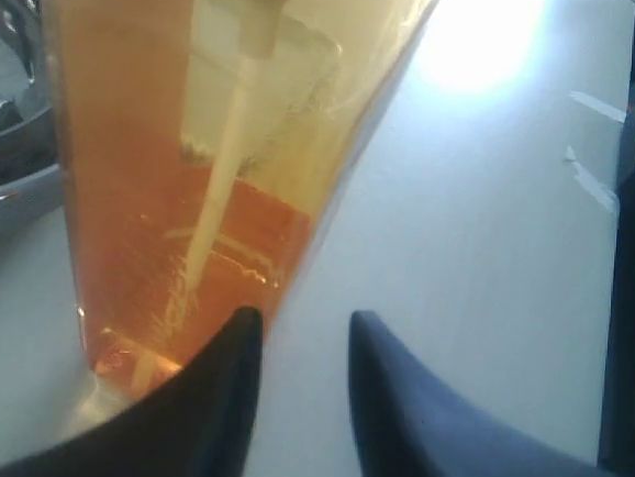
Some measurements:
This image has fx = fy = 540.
The spot at pixel (x=612, y=26) appears at a camera distance of 606mm.
From the viewpoint of this photo, the spot at pixel (x=55, y=239) is 278mm away.
The depth of the spot at pixel (x=547, y=121) is 456mm.
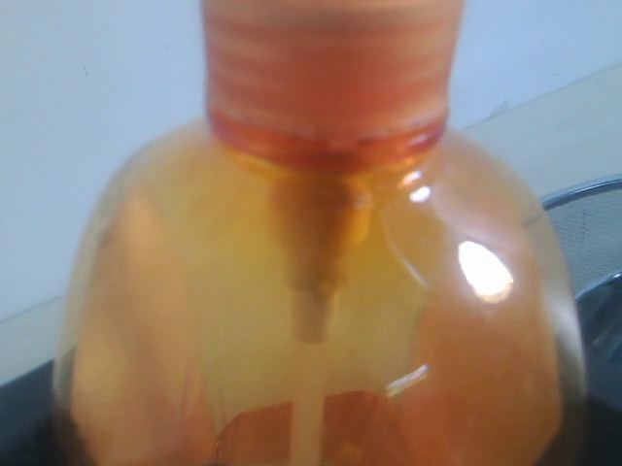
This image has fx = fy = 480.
The spot at pixel (x=105, y=32) appears at a camera distance of 344mm.
From the viewpoint of this photo, the spot at pixel (x=536, y=149) is 409mm away.
The depth of the spot at pixel (x=595, y=218) is 247mm.
